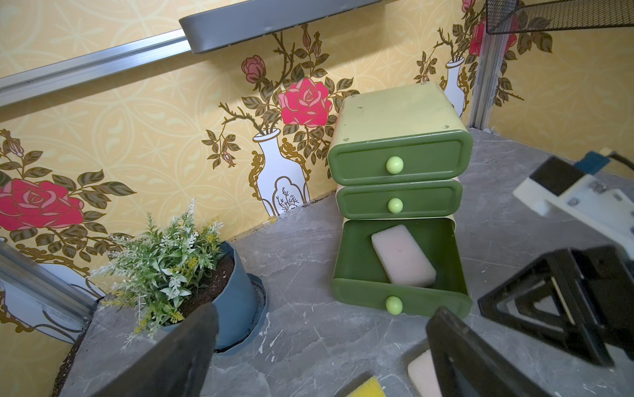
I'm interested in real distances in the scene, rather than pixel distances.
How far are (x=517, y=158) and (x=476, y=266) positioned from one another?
1.131 ft

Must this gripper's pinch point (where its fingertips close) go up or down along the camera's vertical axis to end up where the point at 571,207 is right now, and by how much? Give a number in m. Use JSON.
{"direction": "up", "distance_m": 0.040}

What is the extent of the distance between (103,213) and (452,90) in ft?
3.033

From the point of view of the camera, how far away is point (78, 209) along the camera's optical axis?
1.429 feet

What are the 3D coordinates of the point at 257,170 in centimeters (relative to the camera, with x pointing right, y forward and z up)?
(-15.1, 54.5, 5.0)

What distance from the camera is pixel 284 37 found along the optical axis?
0.441 meters

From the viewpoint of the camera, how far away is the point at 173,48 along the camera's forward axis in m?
0.361

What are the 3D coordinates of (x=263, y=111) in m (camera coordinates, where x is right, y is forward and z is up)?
(-0.122, 0.489, 0.168)

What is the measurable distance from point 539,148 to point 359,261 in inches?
24.80

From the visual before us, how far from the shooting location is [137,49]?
1.131 feet

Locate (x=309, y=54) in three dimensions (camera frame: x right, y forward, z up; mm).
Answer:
(-20, 471, 275)

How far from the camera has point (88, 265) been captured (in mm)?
491

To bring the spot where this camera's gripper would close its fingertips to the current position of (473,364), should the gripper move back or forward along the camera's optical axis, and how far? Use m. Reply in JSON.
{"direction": "back", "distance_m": 0.026}

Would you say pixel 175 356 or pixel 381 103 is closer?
pixel 175 356

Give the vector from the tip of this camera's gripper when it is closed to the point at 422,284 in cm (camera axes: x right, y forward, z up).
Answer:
(15.0, 22.6, -7.4)

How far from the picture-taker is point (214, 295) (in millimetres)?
318

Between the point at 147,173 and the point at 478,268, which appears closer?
the point at 478,268

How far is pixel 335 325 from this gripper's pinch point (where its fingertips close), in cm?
30.8

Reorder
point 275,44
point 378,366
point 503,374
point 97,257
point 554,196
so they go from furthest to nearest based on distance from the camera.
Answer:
point 97,257, point 275,44, point 378,366, point 554,196, point 503,374

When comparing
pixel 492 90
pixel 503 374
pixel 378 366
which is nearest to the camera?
pixel 503 374

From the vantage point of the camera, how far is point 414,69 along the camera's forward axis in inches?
22.86

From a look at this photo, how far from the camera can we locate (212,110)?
1.479 feet

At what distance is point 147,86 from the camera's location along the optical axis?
1.293 ft

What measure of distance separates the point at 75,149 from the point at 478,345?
1.951 feet

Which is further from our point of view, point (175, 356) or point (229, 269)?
point (229, 269)

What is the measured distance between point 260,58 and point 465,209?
0.517 metres
